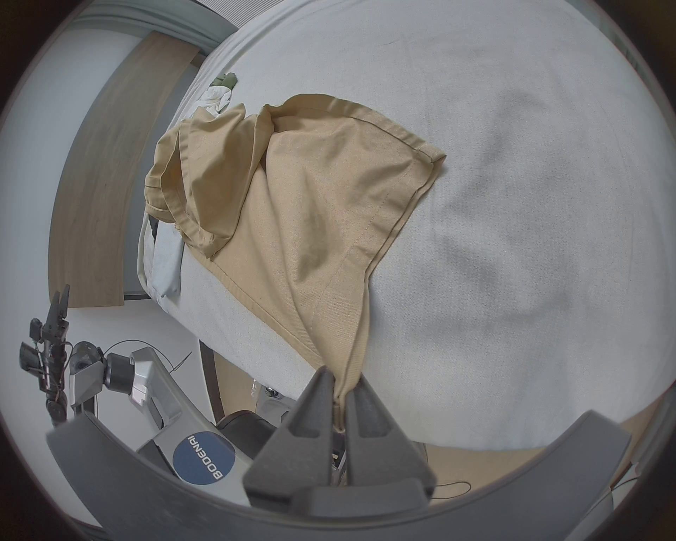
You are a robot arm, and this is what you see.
Prompt: Is the point at (198, 278) at a shallower depth than the point at (467, 241)?
Response: No

Prompt: Which is nearest the camera out of the point at (227, 149) and the point at (244, 311)?
Response: The point at (227, 149)

Prompt: Compare the depth of the point at (224, 251) and the point at (385, 187). Which is farther?
Response: The point at (224, 251)

